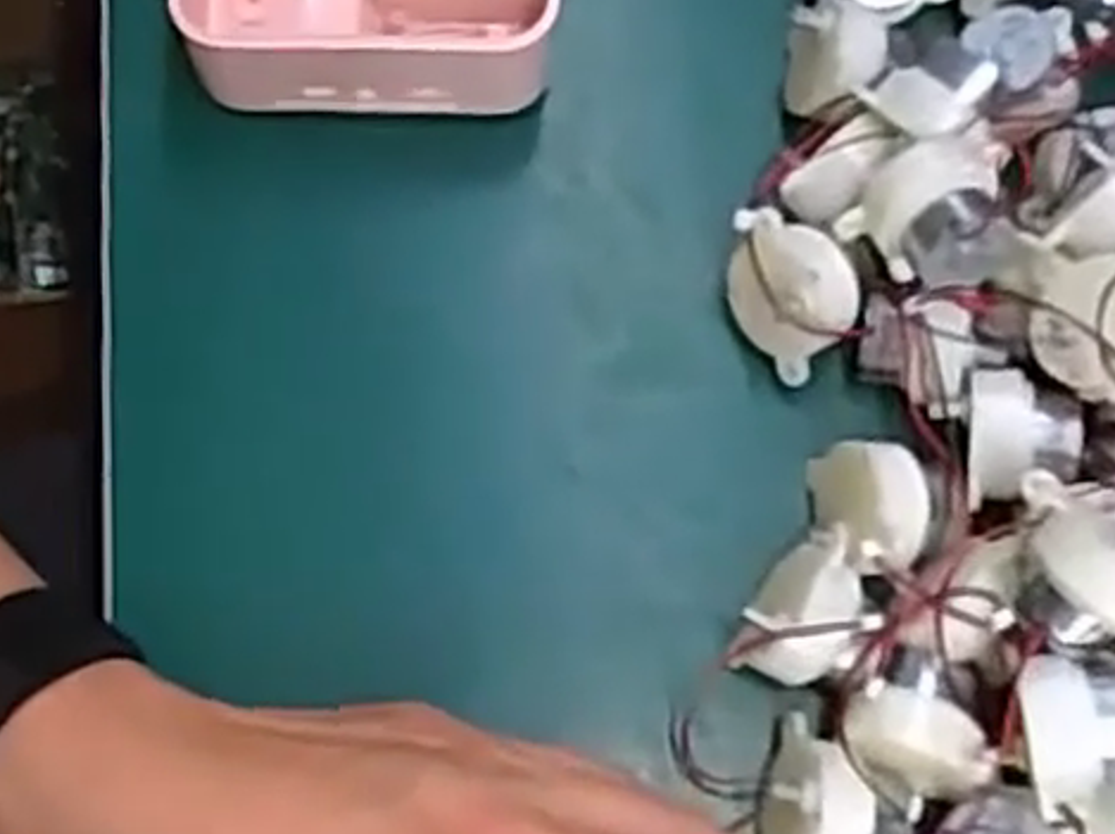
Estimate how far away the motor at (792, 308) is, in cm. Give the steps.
Opposite edges: (785, 215), (786, 388)
Actual size ≈ 4.4 cm
Size in the image = sqrt((786 - 785)^2 + (388 - 215)^2) = 173 px
Focal length ≈ 1610 px
Depth = focal length * actual size / size in the image = 1610 * 4.4 / 173 = 40.9 cm
